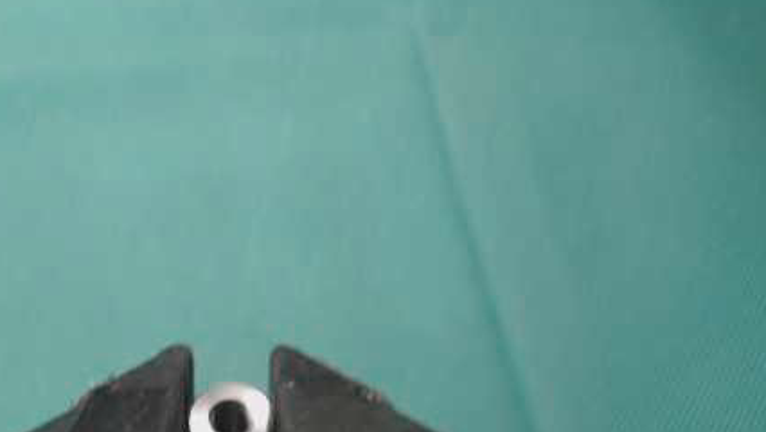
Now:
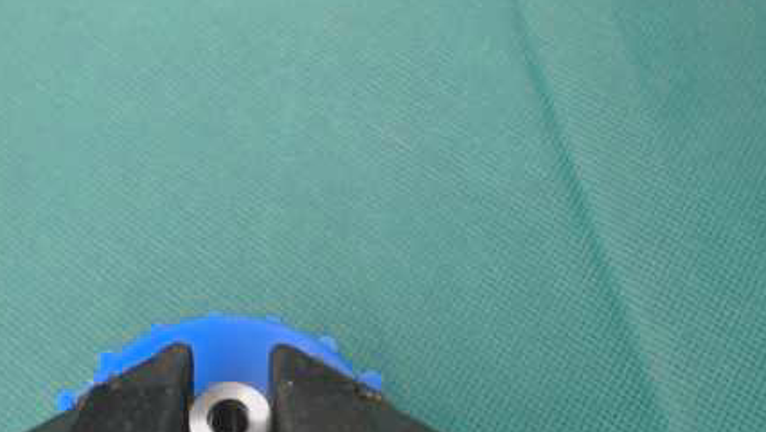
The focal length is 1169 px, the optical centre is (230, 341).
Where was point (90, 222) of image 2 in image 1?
[81, 360]
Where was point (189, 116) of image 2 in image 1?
[166, 264]
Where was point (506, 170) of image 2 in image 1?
[439, 311]
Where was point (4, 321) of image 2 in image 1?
out of view
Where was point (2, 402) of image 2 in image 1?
out of view
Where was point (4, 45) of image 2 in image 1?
[6, 202]
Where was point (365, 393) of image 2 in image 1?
on the gripper
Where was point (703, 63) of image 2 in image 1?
[610, 215]
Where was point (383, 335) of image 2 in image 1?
out of view
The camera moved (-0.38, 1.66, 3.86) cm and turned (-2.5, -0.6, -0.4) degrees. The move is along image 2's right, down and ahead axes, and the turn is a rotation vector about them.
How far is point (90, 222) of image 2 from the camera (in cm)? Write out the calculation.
In image 1: (81, 360)
Lens distortion: small
With the camera's turn undone = (81, 360) rotated by (2.5, 0.6, 0.4) degrees = (93, 308)
Shift in y = 308 - 222 = 86 px
Pixels from centre = 308 - 341 = -33 px
Depth = (focal length × move down - pixels from centre × move ahead) / shift = (1169 × 1.66 - (-33) × 3.86) / 86 = (1940.54 - (-127.38)) / 86 = 2067.92 / 86 = 24.0 cm
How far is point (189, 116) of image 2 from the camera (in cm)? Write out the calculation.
In image 1: (166, 264)
Lens distortion: small
With the camera's turn undone = (166, 264) rotated by (2.5, 0.6, 0.4) degrees = (179, 212)
Shift in y = 212 - 116 = 96 px
Pixels from centre = 212 - 341 = -129 px
Depth = (focal length × move down - pixels from centre × move ahead) / shift = (1169 × 1.66 - (-129) × 3.86) / 96 = (1940.54 - (-497.94)) / 96 = 2438.48 / 96 = 25.4 cm
